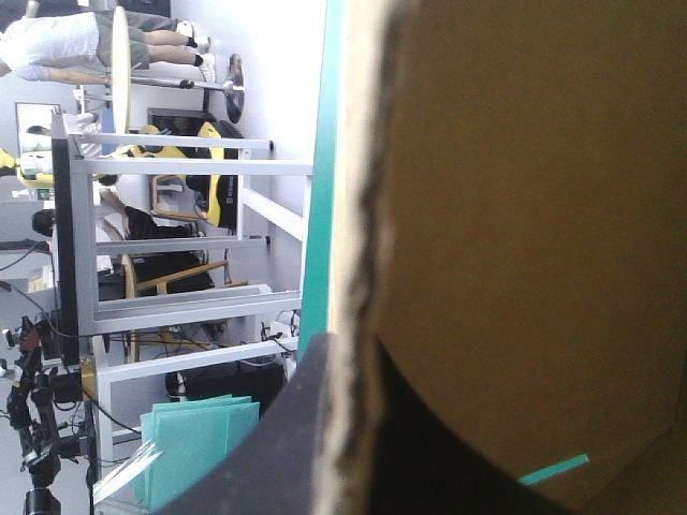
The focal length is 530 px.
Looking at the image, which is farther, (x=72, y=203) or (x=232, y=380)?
(x=232, y=380)

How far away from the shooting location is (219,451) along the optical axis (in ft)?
6.292

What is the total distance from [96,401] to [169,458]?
489 mm

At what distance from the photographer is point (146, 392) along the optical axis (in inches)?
99.24

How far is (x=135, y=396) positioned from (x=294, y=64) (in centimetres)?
179.2

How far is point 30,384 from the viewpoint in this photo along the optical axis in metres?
2.022

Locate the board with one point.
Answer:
(515, 215)

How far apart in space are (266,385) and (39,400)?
3.198 ft

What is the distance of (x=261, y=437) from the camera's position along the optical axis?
0.253 feet

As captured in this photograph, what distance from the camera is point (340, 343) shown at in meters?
0.108

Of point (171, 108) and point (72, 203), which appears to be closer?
point (72, 203)

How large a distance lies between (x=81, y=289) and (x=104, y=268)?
2166mm

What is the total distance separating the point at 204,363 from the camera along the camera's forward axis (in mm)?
2306

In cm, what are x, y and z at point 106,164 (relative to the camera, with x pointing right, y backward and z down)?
(-76.7, -176.4, -22.0)

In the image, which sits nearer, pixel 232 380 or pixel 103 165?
pixel 103 165

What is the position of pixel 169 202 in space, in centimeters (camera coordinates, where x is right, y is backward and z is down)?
(-138.3, -432.5, -23.6)

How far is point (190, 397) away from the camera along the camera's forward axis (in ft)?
8.243

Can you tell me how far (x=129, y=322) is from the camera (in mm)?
2137
